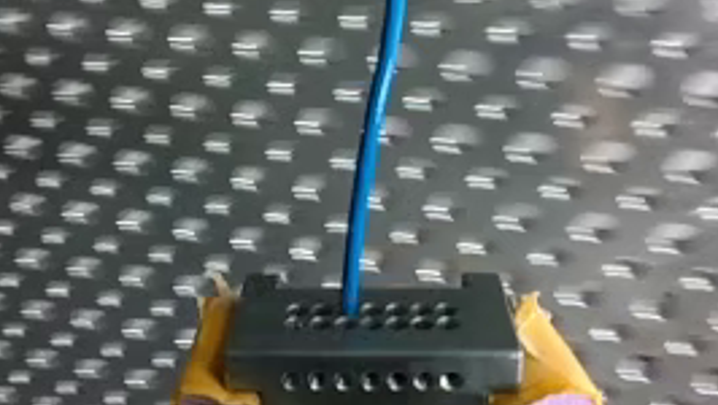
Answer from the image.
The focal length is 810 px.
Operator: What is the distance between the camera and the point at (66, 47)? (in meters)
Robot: 0.246
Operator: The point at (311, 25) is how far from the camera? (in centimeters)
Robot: 22.1
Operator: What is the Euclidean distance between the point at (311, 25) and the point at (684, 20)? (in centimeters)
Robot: 9.4
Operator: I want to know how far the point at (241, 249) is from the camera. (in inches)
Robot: 9.9
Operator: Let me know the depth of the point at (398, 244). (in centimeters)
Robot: 23.6
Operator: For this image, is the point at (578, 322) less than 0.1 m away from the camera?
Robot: nope
